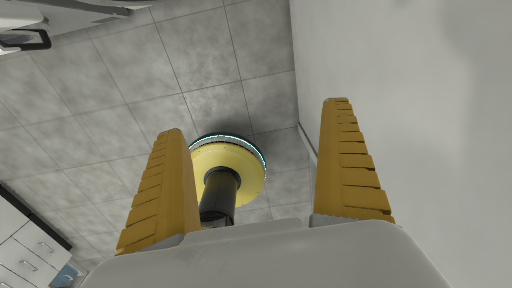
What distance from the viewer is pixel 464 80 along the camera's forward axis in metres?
0.181

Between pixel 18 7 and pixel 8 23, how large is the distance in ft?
0.082

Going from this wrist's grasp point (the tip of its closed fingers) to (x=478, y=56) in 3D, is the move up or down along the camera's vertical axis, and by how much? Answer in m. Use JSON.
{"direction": "up", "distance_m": 0.063}

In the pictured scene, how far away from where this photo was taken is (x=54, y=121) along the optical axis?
3.597 feet

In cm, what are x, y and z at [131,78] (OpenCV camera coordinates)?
(-65.4, -34.4, 98.7)

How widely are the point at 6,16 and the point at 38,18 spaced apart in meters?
0.037

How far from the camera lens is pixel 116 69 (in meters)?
0.964

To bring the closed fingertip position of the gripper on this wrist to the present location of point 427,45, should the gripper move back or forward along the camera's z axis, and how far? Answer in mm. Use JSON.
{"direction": "forward", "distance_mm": 45}

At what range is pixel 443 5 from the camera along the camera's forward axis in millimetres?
187

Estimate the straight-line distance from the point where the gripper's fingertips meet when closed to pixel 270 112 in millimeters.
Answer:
949

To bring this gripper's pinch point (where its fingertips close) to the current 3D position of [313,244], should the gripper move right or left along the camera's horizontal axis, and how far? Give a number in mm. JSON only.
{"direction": "right", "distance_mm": 16}

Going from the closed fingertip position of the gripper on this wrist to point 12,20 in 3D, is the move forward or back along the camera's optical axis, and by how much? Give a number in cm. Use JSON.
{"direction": "forward", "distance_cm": 5.7}

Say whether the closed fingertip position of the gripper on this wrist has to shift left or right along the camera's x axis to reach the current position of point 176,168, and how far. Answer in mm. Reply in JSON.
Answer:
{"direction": "left", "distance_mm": 43}

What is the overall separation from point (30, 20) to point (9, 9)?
2.3cm

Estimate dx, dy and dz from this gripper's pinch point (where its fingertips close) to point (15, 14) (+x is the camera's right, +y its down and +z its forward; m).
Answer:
(-0.282, -0.139, 0.055)

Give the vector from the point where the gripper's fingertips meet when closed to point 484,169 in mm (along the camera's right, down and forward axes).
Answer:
(219, 39, 9)

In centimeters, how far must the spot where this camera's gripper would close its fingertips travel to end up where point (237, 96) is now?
91.9

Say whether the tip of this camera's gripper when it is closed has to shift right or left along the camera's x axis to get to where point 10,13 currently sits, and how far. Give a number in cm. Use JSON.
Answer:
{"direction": "left", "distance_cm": 28.2}

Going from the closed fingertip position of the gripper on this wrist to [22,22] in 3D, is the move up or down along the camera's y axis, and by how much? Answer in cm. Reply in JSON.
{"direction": "up", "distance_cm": 14.0}

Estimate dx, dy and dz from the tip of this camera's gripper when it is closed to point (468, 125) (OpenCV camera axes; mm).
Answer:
(211, -4, 17)
